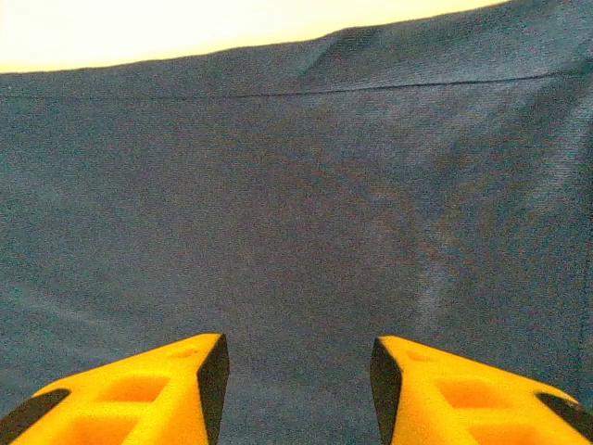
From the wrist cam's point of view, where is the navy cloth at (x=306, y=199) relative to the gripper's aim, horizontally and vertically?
Right by 2 mm; up by 17 mm
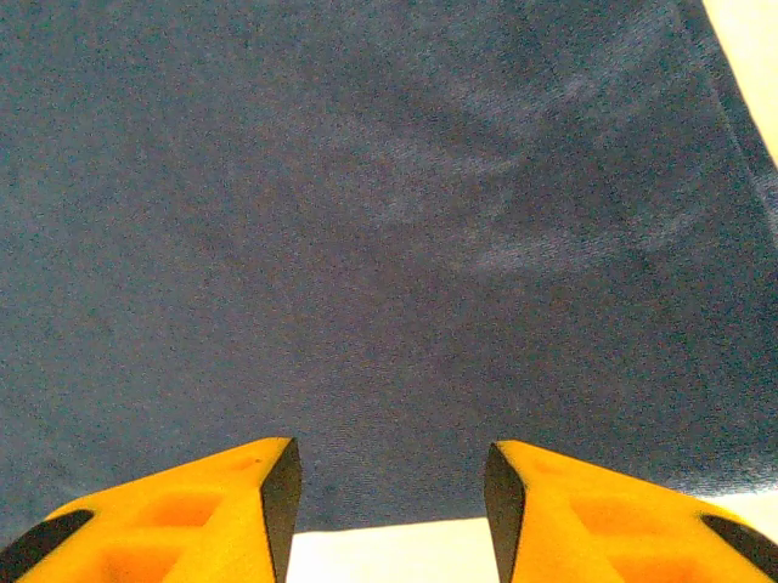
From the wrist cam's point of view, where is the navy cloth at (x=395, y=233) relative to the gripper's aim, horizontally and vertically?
Right by 1 mm; up by 26 mm
